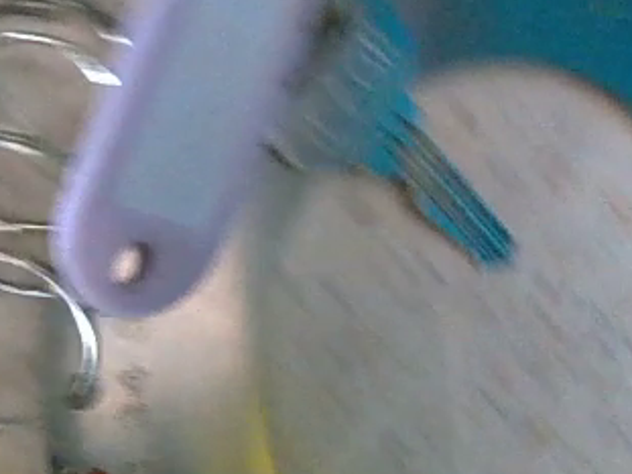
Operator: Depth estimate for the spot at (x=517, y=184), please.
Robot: around 123 millimeters
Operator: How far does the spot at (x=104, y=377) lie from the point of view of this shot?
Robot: around 99 millimeters
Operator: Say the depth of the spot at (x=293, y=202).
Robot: around 109 millimeters
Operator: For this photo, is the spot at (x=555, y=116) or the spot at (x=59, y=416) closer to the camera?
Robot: the spot at (x=59, y=416)
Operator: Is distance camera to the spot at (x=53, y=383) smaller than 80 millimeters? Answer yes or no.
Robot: no
